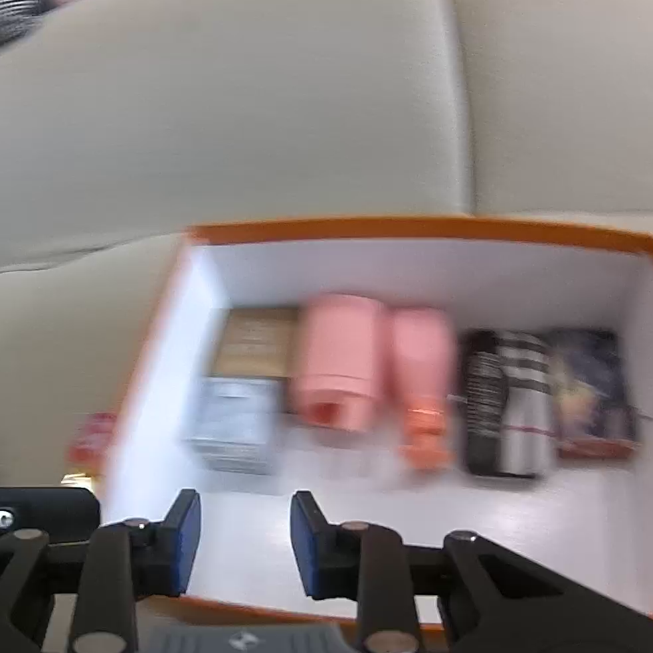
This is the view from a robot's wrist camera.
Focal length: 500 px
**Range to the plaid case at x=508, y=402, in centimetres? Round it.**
Approx. 32 centimetres.

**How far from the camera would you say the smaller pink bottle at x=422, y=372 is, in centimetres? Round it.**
Approx. 33 centimetres.

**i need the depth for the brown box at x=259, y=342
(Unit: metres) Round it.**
Approx. 0.36 metres.

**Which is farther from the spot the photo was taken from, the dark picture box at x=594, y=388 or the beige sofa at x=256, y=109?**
The beige sofa.

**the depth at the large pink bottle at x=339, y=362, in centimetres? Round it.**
Approx. 33 centimetres.

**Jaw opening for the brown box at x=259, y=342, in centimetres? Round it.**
Approx. 6 centimetres.

